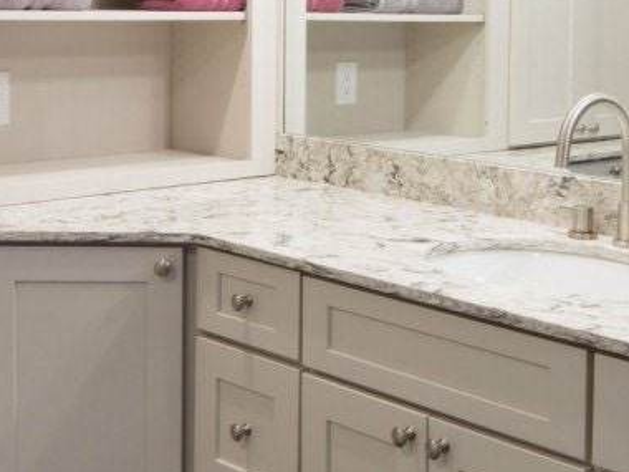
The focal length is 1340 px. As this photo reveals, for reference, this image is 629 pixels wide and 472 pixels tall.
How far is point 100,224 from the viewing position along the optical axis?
7.98 feet

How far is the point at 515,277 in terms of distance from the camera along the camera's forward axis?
2317mm

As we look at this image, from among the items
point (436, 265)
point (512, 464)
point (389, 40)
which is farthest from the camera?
point (389, 40)

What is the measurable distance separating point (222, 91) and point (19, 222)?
0.71 metres

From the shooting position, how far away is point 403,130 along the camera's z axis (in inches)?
111

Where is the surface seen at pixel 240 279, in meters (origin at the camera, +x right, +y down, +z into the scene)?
(-0.12, 0.07, 2.31)

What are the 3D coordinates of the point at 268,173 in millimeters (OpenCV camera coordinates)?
(-101, -142, 3020)

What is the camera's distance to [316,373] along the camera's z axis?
85.9 inches

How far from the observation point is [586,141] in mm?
2313

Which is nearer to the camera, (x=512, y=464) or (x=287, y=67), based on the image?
(x=512, y=464)

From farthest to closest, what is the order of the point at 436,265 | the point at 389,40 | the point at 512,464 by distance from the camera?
the point at 389,40 → the point at 436,265 → the point at 512,464

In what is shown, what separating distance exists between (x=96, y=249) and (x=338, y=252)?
18.5 inches

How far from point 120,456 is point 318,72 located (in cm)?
96

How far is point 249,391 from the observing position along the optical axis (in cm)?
233

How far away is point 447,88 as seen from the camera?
2716 mm

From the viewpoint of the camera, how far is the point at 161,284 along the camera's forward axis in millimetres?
2422

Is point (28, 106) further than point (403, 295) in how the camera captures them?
Yes

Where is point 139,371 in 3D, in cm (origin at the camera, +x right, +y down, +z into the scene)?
(-31, 24, 246)

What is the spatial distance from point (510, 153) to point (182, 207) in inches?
25.2

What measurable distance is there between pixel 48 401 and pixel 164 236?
36cm

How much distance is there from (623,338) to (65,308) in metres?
1.11

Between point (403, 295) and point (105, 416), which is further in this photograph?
point (105, 416)

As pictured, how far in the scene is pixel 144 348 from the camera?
245cm
